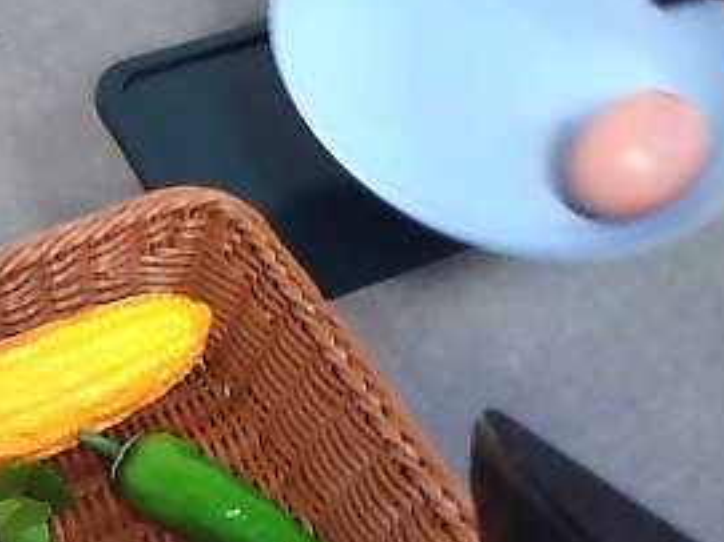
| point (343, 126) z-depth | 51.4 cm |
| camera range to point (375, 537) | 45.1 cm |
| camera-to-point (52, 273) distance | 46.9 cm |
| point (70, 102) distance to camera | 59.1 cm |
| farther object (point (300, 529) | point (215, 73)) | Point (215, 73) |
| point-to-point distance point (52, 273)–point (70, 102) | 15.1 cm |
